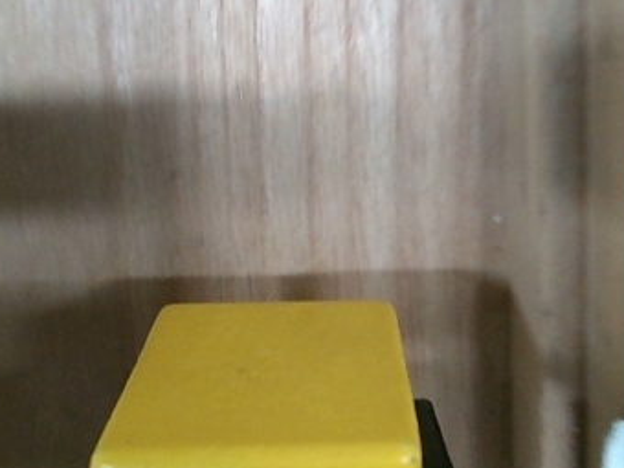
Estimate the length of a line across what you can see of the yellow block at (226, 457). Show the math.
Real size ~ 5.0 cm
Endpoints: (92, 457), (419, 457)
Apparent size = 419 - 92 = 327 px
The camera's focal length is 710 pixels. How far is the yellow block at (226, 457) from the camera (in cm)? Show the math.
Distance from the camera = focal length * real size / apparent size = 710 * 5.0 / 327 = 10.9 cm
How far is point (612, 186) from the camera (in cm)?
11.8
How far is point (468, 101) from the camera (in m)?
0.16
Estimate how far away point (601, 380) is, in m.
0.13
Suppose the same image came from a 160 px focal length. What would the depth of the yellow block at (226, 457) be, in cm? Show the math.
Distance from the camera = focal length * real size / apparent size = 160 * 5.0 / 327 = 2.4 cm
